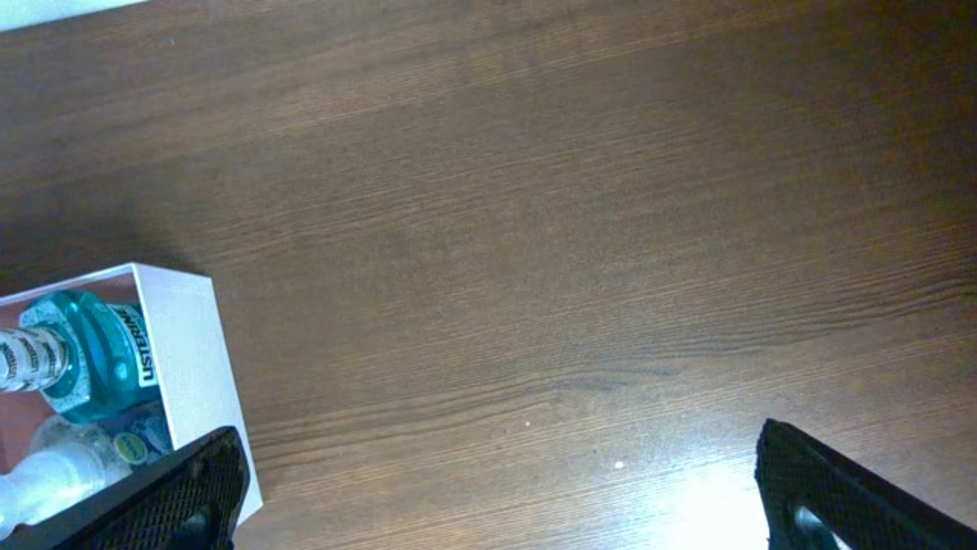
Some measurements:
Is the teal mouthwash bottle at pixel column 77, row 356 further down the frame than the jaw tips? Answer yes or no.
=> No.
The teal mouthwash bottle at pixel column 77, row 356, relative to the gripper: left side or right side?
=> It's left for the teal mouthwash bottle at pixel column 77, row 356.
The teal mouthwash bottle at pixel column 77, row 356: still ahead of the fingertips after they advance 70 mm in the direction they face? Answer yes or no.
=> Yes
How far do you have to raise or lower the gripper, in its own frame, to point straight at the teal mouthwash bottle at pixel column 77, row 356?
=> The TCP, moving up or down in the gripper's frame to center on the teal mouthwash bottle at pixel column 77, row 356, needs to go 87 mm down.
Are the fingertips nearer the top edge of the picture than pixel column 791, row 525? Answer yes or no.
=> Yes.
